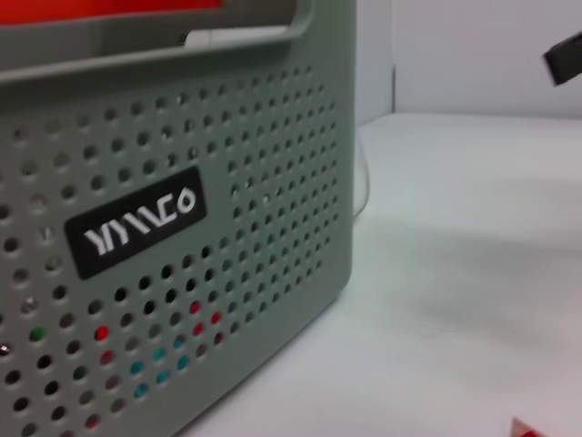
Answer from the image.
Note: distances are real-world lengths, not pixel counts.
Work out how far pixel (x=484, y=299) is from pixel (x=481, y=86). Roughly is fine.
Answer:
Roughly 0.54 meters
What's the distance from my viewpoint to pixel (x=356, y=400)? Roughly is fine.
Answer:
Roughly 0.26 meters
Pixel (x=481, y=86) is how far from the camera? Roughly is fine.
Answer:
Roughly 0.79 meters
Of pixel (x=315, y=333) and pixel (x=296, y=172), which one is farther from the camera?
Answer:
Pixel (x=315, y=333)
In this picture, how far from the camera is pixel (x=53, y=203)? Roughly is fine.
Answer:
Roughly 0.17 meters
